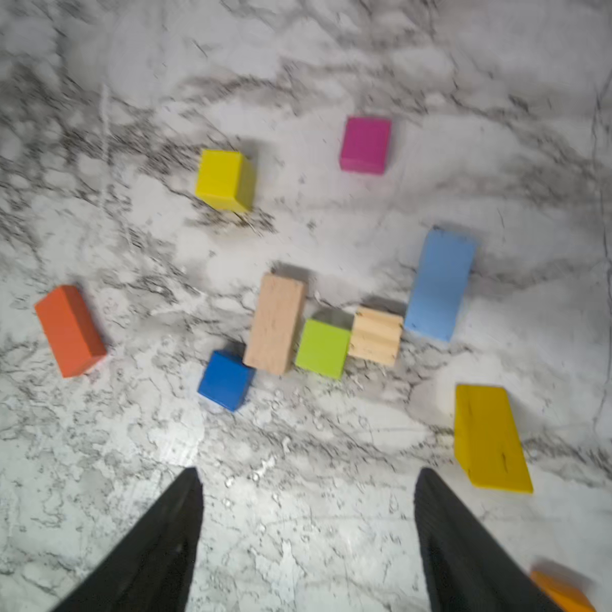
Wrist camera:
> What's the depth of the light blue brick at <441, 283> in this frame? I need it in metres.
Maybe 0.207 m.
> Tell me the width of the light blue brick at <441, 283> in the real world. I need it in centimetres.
Probably around 3.0 cm.
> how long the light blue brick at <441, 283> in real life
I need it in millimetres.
My estimate is 64 mm.
